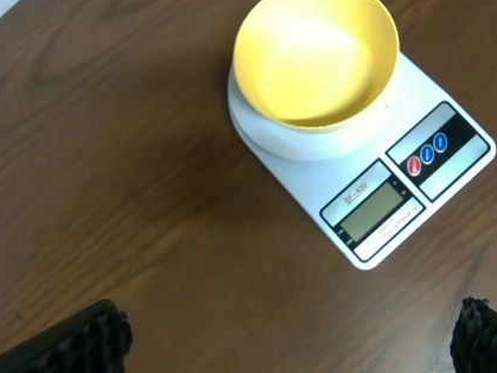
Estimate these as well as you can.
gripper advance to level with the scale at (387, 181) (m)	0.214
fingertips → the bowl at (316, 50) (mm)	269
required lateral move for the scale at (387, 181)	right
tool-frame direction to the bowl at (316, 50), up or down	up
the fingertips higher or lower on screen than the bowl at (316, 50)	lower
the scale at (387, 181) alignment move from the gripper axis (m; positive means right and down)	[0.076, 0.058]
